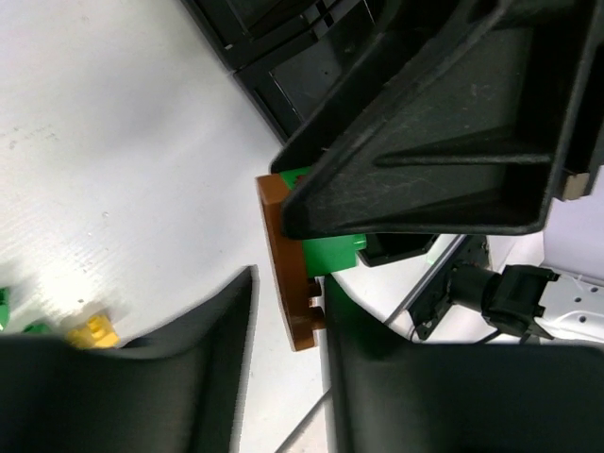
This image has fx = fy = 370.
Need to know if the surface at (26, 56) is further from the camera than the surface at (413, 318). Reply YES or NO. NO.
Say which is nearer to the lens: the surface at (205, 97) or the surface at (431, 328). surface at (205, 97)
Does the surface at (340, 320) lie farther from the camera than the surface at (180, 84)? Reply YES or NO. NO.
